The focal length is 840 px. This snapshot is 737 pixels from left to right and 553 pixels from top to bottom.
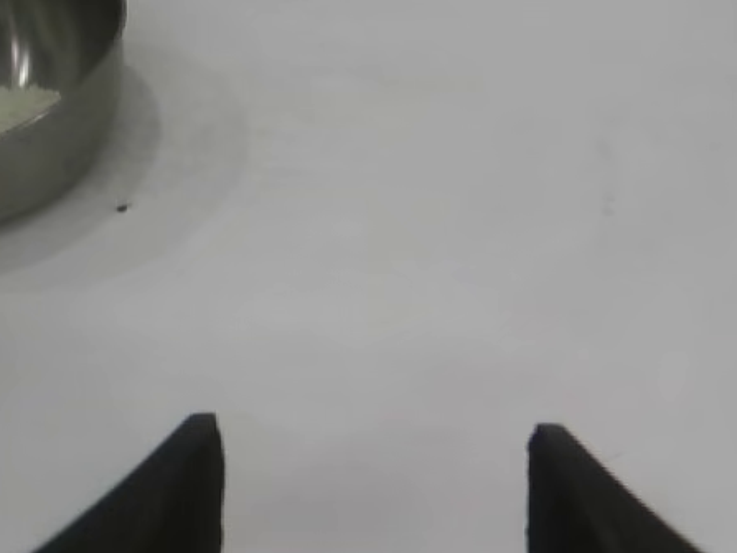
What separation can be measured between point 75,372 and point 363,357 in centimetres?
12.5

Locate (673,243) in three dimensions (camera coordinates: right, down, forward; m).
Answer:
(0.148, -0.016, 0.409)

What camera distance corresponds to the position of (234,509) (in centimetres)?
34.1

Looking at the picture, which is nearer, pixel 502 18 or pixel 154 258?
pixel 154 258

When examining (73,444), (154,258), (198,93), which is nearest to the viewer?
(73,444)

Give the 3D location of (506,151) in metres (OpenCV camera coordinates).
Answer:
(0.074, -0.067, 0.450)

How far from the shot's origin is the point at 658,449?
345mm

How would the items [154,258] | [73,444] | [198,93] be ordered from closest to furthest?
1. [73,444]
2. [154,258]
3. [198,93]

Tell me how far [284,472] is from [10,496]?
107 mm

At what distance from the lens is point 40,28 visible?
46.4cm

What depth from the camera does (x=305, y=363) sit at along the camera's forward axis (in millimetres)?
372

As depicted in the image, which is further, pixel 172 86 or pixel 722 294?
pixel 172 86

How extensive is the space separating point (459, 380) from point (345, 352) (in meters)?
0.05

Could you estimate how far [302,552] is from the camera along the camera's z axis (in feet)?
1.06

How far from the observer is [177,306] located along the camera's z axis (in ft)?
1.28

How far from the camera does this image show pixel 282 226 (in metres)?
0.42

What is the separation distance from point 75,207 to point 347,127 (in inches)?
5.81

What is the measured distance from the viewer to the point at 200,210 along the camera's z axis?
1.404 ft

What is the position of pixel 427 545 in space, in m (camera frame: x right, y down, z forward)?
(0.023, 0.102, 0.326)

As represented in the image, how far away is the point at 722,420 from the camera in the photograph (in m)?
0.35

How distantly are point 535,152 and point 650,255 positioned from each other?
85 mm

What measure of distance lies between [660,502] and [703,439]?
32mm

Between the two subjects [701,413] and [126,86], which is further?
[126,86]
